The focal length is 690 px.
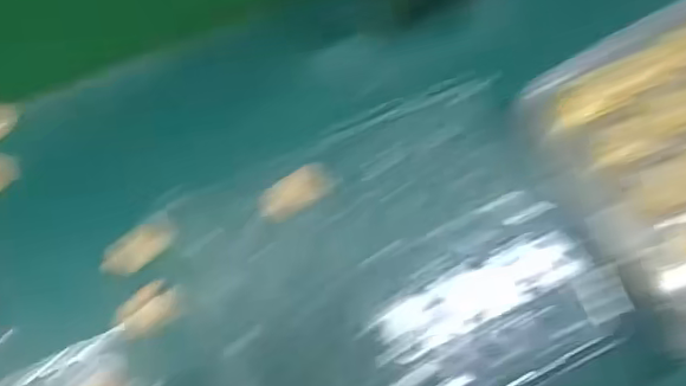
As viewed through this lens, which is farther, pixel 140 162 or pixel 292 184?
pixel 140 162

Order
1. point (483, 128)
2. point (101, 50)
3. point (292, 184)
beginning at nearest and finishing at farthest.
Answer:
point (292, 184) → point (483, 128) → point (101, 50)

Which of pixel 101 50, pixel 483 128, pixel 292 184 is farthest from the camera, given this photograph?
pixel 101 50

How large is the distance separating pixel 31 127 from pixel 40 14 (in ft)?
0.764

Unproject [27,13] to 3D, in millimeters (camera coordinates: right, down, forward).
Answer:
(-241, -136, 510)

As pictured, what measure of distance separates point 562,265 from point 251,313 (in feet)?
0.494

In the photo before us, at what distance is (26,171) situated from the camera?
1.061 feet

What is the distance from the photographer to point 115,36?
556 mm

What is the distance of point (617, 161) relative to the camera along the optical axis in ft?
1.101

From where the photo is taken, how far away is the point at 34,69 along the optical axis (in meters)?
0.516

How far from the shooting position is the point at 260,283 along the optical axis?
0.321 metres

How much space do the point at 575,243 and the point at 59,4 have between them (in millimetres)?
419

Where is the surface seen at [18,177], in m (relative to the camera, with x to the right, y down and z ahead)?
(-0.155, -0.008, 0.319)

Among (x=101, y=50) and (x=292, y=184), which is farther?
(x=101, y=50)

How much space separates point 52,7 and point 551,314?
1.395 ft

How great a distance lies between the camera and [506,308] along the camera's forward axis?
0.343 metres

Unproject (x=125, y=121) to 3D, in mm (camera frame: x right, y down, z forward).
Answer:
(-117, -38, 364)

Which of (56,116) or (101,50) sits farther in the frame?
(101,50)

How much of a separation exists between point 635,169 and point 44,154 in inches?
11.15

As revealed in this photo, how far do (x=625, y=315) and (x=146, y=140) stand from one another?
0.256 metres

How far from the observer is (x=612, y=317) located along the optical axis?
13.14 inches

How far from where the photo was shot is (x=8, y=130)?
31.5 centimetres

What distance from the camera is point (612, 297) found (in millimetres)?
335
